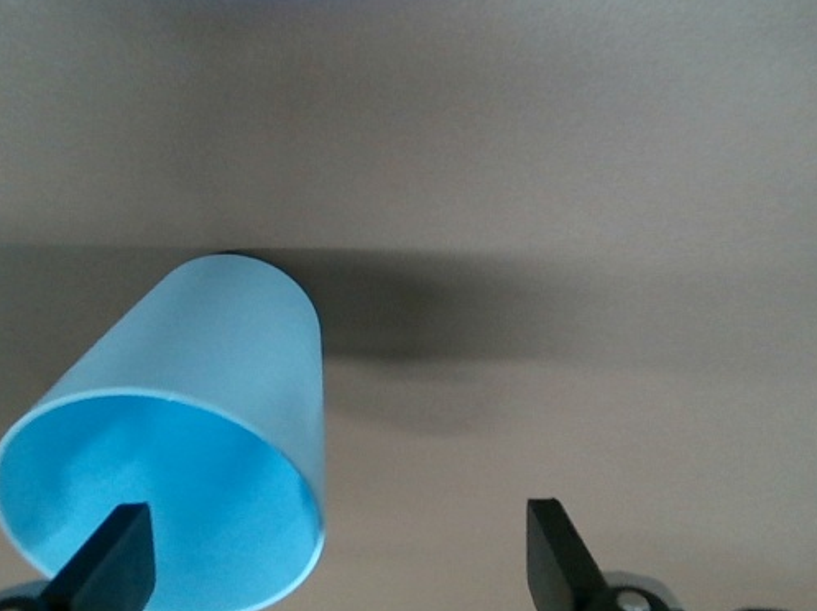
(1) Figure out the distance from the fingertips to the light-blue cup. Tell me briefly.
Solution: approx 6.8cm
